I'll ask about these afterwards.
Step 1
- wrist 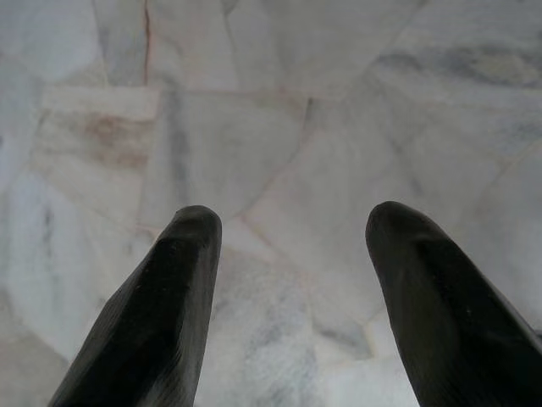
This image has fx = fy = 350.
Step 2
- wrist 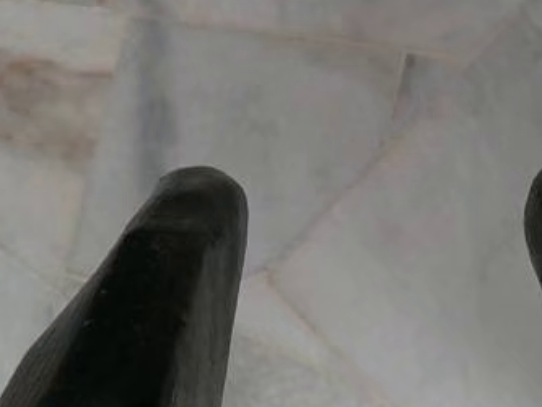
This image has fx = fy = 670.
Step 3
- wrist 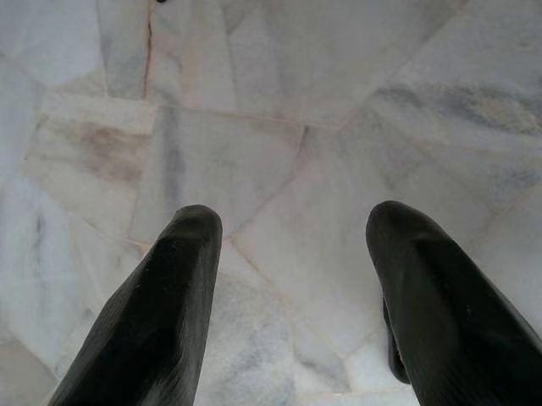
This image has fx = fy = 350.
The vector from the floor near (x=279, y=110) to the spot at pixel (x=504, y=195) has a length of 44.6 centimetres.
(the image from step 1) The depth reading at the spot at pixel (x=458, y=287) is 6.2 centimetres.
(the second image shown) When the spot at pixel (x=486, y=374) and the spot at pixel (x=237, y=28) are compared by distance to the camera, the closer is the spot at pixel (x=486, y=374).
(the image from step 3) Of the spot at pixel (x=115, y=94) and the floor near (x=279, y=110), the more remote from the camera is the spot at pixel (x=115, y=94).
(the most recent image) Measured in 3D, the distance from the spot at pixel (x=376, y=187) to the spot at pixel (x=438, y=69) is 25.6 centimetres.
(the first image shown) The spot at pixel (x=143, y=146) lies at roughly 80.1 centimetres from the camera.
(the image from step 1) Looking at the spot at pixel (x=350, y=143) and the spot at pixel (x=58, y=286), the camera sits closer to the spot at pixel (x=350, y=143).
